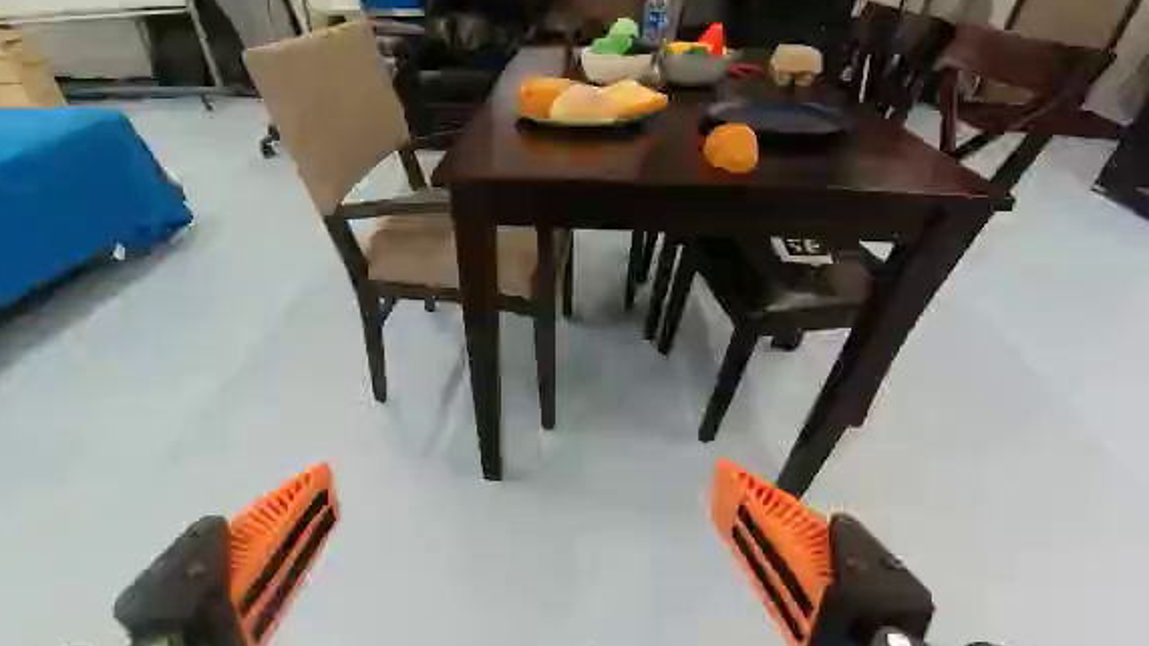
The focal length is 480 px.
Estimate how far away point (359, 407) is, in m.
1.348
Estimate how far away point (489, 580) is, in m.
0.977
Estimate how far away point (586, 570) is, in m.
0.991
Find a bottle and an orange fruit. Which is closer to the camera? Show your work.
Bottle: pixel (654, 15), depth ≈ 104.3 cm
Orange fruit: pixel (731, 145), depth ≈ 66.5 cm
Compare the depths: 66.5 < 104.3
Closer: orange fruit
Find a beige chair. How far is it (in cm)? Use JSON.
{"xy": [329, 115], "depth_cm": 90.7}
